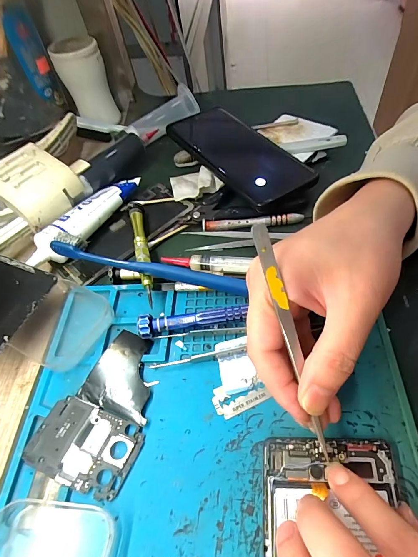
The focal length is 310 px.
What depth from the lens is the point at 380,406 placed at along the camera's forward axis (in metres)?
0.179

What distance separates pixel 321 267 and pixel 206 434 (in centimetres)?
12.4

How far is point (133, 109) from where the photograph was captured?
0.465m

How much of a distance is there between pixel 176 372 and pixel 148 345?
0.031m

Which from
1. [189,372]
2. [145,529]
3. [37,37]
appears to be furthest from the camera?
[37,37]

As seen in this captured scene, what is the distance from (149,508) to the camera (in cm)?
16.7

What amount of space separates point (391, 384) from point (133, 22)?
43.6 cm

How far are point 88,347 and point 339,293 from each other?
18.2cm

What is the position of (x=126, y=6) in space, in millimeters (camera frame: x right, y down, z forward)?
(-80, -271, 362)

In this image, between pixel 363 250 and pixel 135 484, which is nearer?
pixel 363 250

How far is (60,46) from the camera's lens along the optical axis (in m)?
0.393

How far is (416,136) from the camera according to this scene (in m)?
0.214

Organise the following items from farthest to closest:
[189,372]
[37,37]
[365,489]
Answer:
[37,37] > [189,372] > [365,489]

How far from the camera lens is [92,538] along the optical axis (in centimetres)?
16.1

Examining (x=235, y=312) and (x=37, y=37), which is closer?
(x=235, y=312)

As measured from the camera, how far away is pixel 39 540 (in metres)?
0.163

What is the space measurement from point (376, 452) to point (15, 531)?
20.8 cm

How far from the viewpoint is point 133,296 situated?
26.5 centimetres

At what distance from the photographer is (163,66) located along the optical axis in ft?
1.436

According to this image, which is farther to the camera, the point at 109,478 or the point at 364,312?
the point at 109,478

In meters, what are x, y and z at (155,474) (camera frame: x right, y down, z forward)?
(-0.031, 0.118, 0.178)

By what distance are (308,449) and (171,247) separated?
0.665ft

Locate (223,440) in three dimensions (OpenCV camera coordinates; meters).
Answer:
(0.010, 0.102, 0.183)
